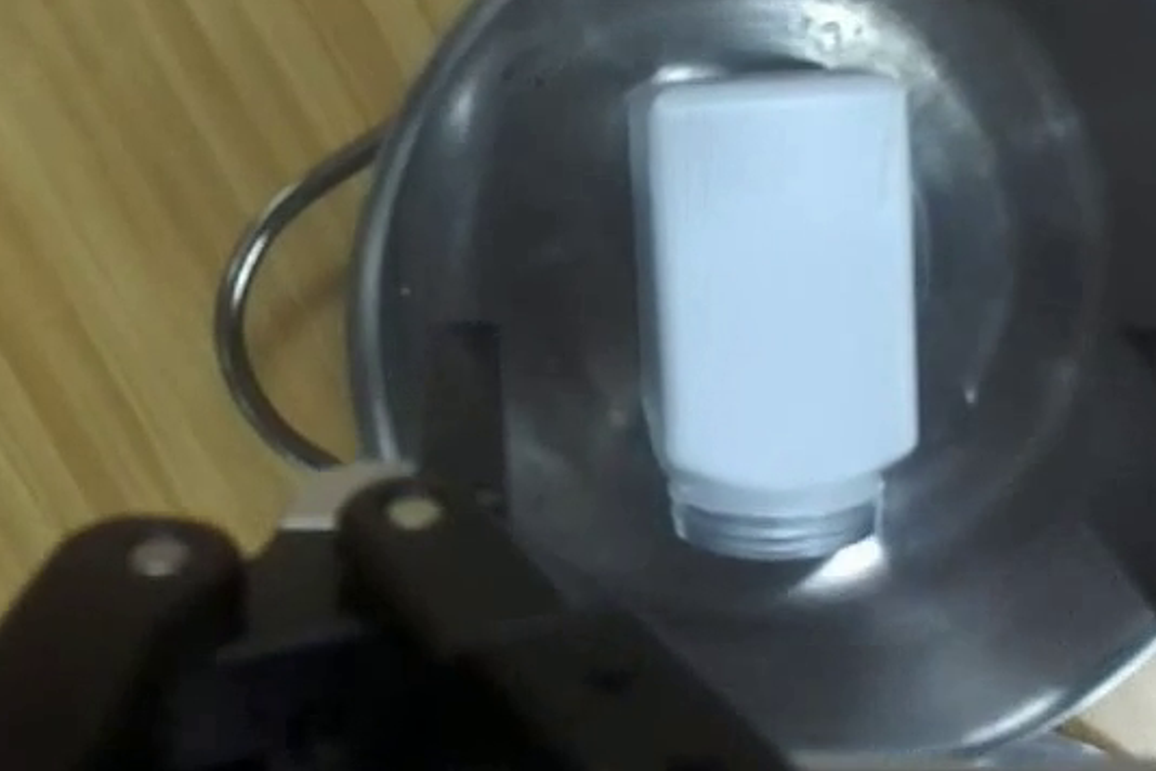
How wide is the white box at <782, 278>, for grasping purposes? 3.4 cm wide.
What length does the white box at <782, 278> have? About 6.5 cm, I think.
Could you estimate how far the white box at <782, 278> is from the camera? Its depth is about 20.0 cm.
